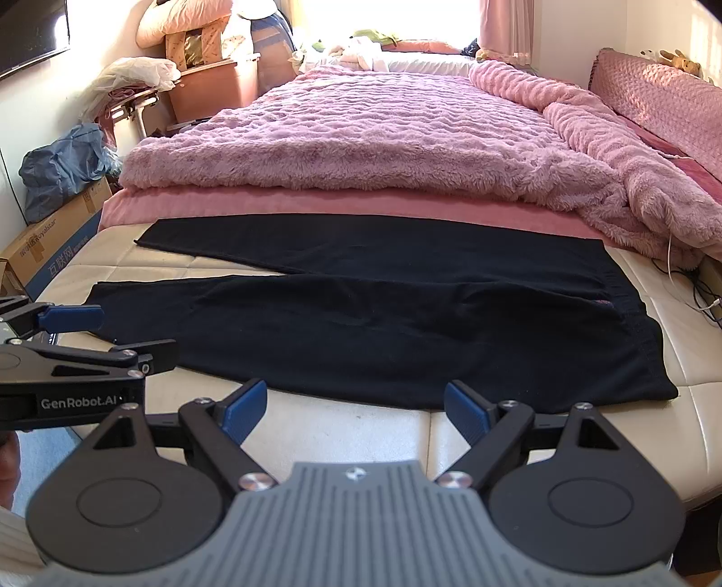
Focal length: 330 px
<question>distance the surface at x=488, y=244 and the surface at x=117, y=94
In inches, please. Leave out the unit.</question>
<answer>69.3</answer>
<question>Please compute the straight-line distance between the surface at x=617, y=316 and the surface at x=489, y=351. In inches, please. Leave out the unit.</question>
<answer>8.1</answer>
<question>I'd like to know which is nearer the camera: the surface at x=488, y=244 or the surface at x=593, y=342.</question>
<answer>surface at x=593, y=342</answer>
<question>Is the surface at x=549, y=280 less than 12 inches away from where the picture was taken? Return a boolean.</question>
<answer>false</answer>
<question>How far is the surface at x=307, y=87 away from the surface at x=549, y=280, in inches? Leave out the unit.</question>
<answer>63.0</answer>
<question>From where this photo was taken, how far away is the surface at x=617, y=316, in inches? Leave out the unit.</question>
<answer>14.1</answer>
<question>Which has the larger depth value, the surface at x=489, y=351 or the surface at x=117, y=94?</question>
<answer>surface at x=117, y=94</answer>
